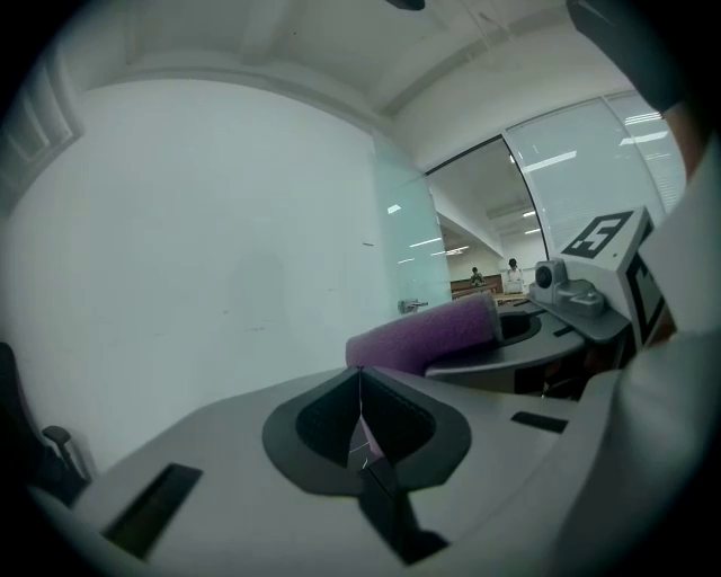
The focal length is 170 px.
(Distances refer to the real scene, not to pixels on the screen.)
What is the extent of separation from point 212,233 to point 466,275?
16.287 ft

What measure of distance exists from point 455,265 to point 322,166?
445.4 centimetres

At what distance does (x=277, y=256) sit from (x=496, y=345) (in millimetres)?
795

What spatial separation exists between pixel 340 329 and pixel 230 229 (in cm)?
69.1

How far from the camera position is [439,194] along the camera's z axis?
224.7 centimetres

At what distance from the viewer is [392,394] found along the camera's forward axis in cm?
7.6

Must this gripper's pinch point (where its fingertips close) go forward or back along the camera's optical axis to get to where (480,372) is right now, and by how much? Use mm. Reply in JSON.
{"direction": "back", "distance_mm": 41}

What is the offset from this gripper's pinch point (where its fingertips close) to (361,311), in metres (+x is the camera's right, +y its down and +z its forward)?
(0.000, 0.090, 0.825)

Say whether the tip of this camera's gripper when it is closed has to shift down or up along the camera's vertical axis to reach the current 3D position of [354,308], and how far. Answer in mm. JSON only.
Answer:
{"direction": "down", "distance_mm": 68}

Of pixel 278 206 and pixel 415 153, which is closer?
pixel 278 206

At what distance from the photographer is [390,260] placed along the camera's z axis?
3.685 ft

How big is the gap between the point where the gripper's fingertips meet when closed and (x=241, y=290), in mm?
696

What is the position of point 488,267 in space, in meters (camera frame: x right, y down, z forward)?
(3.284, -0.466, 3.733)

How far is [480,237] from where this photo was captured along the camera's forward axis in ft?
10.589

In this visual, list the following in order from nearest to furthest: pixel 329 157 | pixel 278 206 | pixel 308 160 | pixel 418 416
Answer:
pixel 418 416, pixel 278 206, pixel 308 160, pixel 329 157

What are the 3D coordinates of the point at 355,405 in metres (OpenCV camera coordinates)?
(-0.003, 0.076, 0.095)

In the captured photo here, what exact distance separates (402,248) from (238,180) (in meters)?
1.078

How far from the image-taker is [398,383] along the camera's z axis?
3.15 inches

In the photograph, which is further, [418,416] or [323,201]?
[323,201]

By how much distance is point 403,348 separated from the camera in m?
0.101

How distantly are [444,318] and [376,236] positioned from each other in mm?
1054

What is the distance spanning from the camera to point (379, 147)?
1.256 metres

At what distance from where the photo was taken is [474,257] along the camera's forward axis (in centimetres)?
393.4

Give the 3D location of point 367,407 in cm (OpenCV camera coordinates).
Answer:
(0.5, 7.6, 9.3)

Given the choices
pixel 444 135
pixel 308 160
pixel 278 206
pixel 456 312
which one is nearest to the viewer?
pixel 456 312

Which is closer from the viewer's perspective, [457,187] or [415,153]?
[415,153]

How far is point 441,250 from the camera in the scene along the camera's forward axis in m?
1.551
